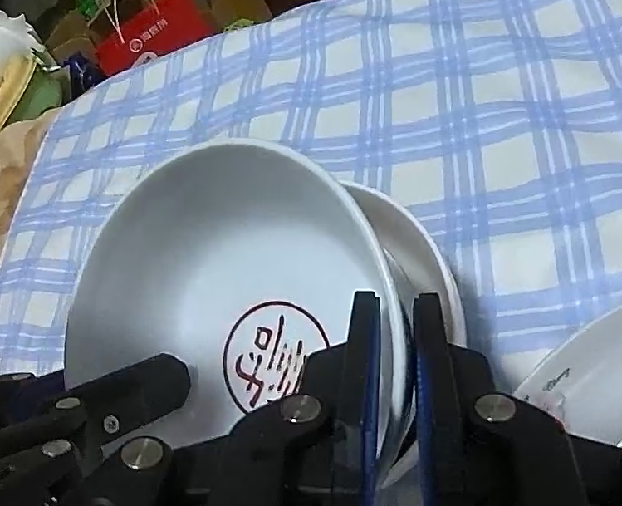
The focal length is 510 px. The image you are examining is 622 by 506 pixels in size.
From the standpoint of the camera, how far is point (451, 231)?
9.48 inches

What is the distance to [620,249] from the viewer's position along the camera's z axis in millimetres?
190

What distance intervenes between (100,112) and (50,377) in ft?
1.246

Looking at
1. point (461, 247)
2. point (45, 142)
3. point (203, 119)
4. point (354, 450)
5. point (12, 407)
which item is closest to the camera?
point (354, 450)

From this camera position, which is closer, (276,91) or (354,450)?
(354,450)

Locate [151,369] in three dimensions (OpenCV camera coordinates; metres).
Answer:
(-0.051, 0.037, 0.154)

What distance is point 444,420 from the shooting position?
0.082 meters

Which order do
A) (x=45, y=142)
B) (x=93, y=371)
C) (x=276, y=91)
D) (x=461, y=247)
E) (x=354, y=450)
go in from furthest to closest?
(x=45, y=142)
(x=276, y=91)
(x=461, y=247)
(x=93, y=371)
(x=354, y=450)

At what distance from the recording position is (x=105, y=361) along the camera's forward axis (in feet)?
0.527

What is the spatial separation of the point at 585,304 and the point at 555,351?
0.048 m

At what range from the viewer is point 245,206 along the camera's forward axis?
155mm

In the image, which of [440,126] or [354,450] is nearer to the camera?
[354,450]

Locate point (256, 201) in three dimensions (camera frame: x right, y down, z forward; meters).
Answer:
(-0.016, -0.015, 0.151)

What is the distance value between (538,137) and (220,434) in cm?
20.3

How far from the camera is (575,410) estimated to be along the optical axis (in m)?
0.162

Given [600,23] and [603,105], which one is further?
[600,23]

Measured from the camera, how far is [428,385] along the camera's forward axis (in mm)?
91

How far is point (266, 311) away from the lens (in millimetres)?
165

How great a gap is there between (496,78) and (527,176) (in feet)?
0.250

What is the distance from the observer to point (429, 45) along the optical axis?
30.5 cm

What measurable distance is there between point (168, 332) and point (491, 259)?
5.63 inches

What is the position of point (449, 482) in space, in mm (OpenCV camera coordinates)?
(20, 36, 71)
